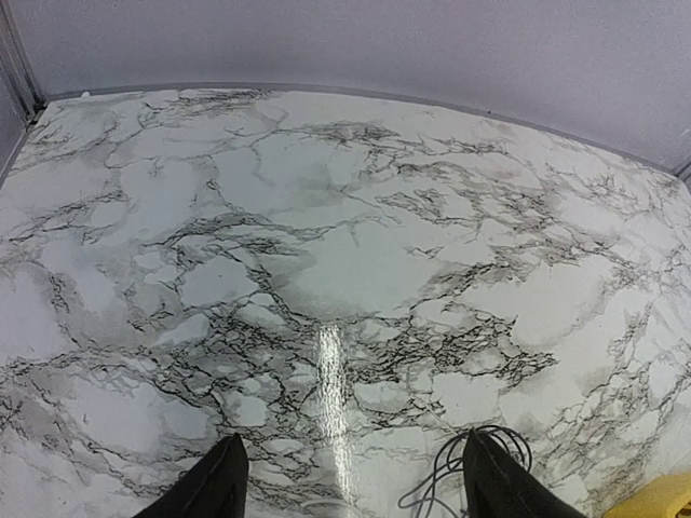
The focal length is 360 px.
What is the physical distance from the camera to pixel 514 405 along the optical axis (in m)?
0.26

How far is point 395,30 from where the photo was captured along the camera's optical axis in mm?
353

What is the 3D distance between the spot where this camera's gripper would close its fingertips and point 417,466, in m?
0.16

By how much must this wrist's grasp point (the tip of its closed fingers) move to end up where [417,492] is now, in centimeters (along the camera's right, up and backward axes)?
(4.3, -10.1, -12.0)

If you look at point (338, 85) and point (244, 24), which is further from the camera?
point (338, 85)

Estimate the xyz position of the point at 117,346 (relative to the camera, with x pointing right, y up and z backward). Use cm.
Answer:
(-16.9, -5.8, -22.0)

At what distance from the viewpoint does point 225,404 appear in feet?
0.72

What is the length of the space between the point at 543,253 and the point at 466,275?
0.339 ft

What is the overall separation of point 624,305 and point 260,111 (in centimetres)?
45.4

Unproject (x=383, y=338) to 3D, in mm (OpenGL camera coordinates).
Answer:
(23, -53, -263)

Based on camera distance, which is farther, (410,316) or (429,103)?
(429,103)

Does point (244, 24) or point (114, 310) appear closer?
point (114, 310)

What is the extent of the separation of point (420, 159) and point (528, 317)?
7.50 inches

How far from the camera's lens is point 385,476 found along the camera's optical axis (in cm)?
21.6

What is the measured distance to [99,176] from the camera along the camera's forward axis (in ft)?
0.93

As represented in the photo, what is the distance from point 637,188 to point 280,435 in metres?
0.61

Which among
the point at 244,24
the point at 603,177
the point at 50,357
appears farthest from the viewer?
the point at 603,177

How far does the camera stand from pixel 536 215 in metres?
0.36

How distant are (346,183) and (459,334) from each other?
0.540 ft

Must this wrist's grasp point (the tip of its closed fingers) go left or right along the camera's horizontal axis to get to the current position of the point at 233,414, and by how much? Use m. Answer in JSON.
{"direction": "left", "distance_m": 0.079}

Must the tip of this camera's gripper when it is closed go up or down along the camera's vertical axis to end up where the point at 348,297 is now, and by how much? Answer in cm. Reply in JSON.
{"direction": "up", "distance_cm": 3.0}

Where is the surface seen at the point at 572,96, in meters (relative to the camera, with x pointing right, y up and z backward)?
(0.325, 0.250, -0.430)

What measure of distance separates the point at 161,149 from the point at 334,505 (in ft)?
1.11

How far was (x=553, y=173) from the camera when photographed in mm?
407

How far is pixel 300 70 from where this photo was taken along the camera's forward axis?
39.3cm

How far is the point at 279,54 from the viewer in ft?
1.21

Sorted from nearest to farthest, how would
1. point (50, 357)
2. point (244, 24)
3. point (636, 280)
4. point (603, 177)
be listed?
point (50, 357) → point (244, 24) → point (636, 280) → point (603, 177)
